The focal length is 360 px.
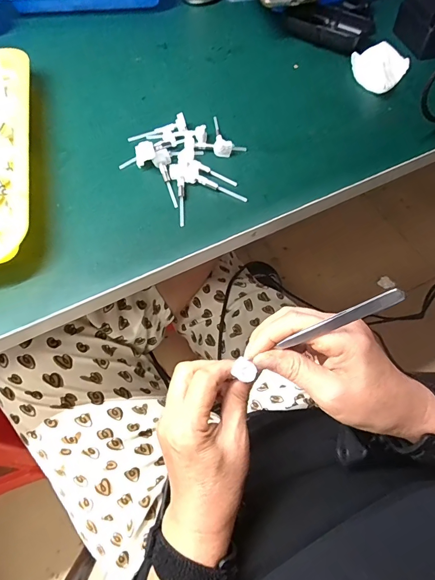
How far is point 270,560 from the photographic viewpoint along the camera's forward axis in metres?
0.281

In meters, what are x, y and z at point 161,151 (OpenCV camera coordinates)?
(-0.057, -0.140, 0.362)

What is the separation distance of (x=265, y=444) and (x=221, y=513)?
5.32 inches

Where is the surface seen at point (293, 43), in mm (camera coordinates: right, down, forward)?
(96, -314, 456)

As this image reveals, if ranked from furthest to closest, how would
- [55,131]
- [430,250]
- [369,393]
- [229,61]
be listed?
1. [430,250]
2. [229,61]
3. [55,131]
4. [369,393]

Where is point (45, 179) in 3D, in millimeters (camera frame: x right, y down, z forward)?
(-177, -113, 367)

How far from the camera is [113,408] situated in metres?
0.411

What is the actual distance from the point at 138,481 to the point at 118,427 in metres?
0.062

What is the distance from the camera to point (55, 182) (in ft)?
1.199

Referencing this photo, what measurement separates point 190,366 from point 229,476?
0.085m

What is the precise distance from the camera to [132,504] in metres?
0.383

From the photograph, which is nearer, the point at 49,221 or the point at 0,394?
the point at 49,221

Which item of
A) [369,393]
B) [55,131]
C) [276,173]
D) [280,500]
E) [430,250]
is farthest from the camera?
[430,250]

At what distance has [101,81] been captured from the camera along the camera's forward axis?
450 mm

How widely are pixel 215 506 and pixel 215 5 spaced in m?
0.635

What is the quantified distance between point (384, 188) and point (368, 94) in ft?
2.800

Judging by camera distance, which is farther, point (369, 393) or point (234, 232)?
point (234, 232)

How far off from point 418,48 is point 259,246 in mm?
726

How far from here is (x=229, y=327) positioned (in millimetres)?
508

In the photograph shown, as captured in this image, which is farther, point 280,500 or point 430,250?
point 430,250

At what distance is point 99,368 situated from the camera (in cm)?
42.1

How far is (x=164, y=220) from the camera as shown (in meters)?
0.338

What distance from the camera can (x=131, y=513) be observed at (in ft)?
1.248
